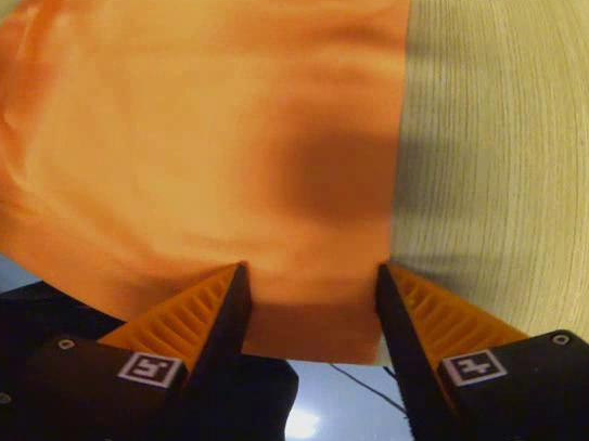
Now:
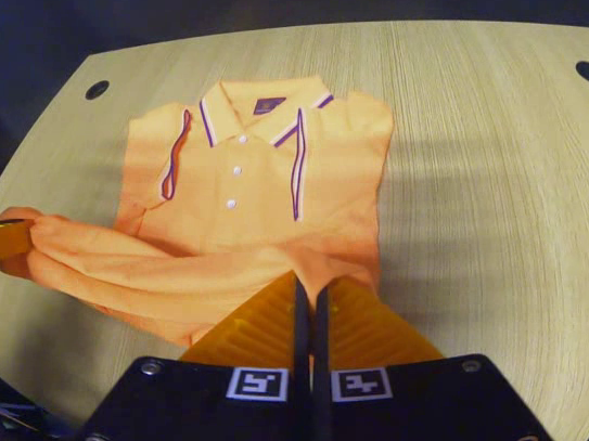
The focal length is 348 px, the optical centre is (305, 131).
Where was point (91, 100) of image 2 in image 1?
out of view
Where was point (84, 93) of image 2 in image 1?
out of view
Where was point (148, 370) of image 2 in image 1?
on the gripper
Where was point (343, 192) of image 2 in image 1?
out of view
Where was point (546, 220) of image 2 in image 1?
out of view
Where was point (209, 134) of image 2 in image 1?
out of view
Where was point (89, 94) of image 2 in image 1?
out of view
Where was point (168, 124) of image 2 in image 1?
out of view
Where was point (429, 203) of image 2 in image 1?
out of view
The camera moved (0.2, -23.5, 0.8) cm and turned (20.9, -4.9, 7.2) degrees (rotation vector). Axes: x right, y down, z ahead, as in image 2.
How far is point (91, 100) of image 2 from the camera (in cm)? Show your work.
Same point in image 1: out of view, so can't triangulate
Estimated depth ≈ 54.3 cm
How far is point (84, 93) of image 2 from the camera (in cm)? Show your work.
Same point in image 1: out of view, so can't triangulate
Estimated depth ≈ 56.9 cm
